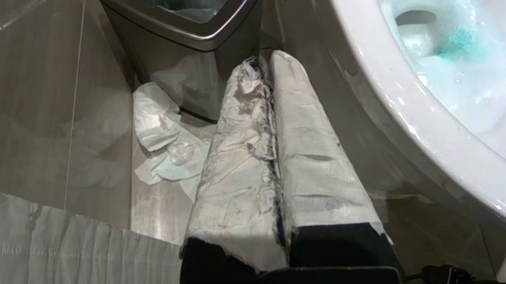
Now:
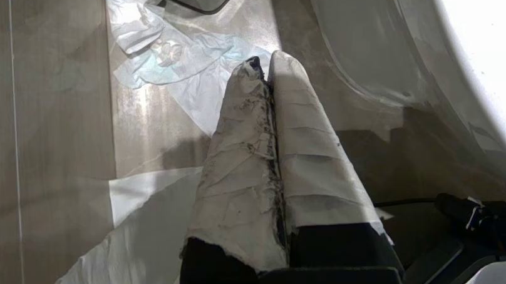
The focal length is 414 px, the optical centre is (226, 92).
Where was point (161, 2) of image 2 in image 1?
[178, 113]
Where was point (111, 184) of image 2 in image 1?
hidden
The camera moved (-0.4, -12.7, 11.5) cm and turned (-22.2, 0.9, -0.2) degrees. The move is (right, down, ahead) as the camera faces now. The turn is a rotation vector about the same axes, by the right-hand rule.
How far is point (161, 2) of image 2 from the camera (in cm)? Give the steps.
Same point in image 1: (178, 113)
Lens distortion: small
With the camera's turn undone = (178, 113) rotated by (22.2, -0.9, 0.2) degrees = (169, -53)
Disparity in y = -53 − 2 = -55 px
Pixels from centre = -53 − 92 = -145 px
Depth = (focal length × move down − pixels from centre × move ahead) / disparity = (414 × (-12.7) − (-145) × 11.5) / (-55) = (-5257.8 − (-1667.5)) / (-55) = -3590.3 / (-55) = 65.3 cm
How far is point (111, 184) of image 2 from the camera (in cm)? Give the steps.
Same point in image 1: hidden, so can't triangulate
Estimated depth ≈ 63.1 cm
